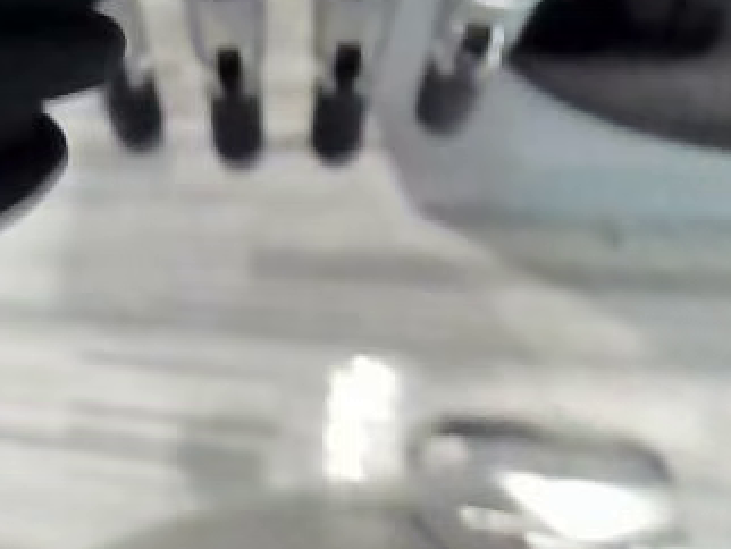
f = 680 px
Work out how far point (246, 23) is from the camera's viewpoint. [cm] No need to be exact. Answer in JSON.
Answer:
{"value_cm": 11}
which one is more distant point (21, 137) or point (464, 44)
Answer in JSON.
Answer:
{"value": "point (464, 44)"}
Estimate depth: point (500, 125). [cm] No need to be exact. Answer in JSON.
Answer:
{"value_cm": 19}
